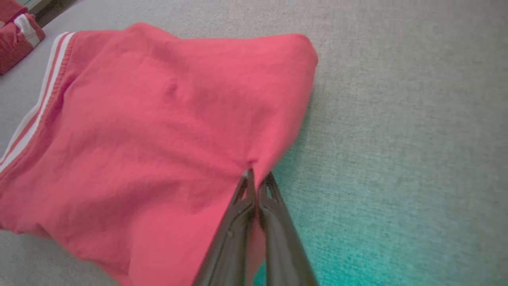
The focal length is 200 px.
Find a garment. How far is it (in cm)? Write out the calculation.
Pixel: (166, 111)
Edge pixels: (97, 263), (197, 39)
Size in pixels = √((197 − 97)² + (263 − 39)²) = 245 px
True size ≈ 14.6 cm
Distance from the camera = focal length × true size ÷ size in pixels = 200 × 14.6 ÷ 245 = 11.9 cm
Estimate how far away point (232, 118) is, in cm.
10.3
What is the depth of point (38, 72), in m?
0.244
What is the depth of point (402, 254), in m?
0.087
